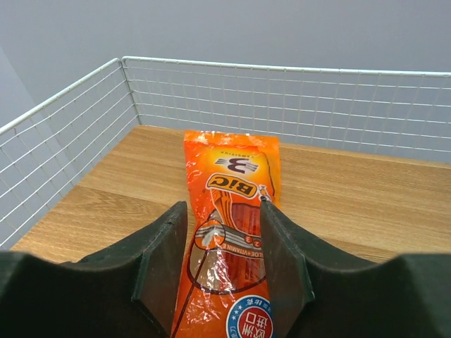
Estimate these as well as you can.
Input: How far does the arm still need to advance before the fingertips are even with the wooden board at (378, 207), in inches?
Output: 0.9
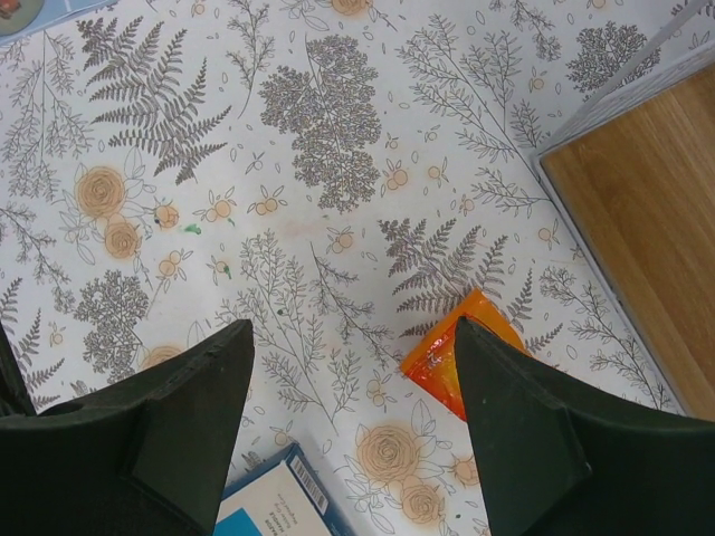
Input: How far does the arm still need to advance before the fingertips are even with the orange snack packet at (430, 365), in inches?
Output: 2.2
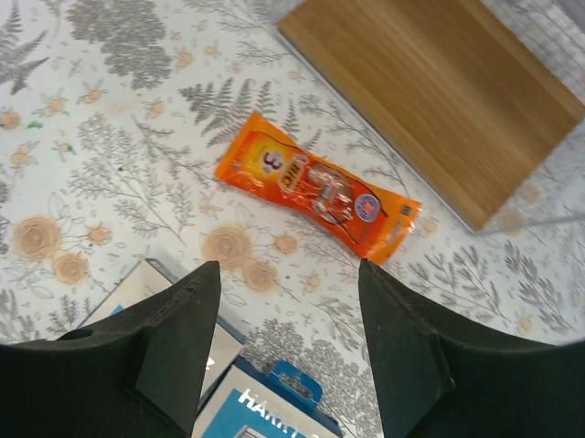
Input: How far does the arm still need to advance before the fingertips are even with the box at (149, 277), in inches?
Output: 2.9
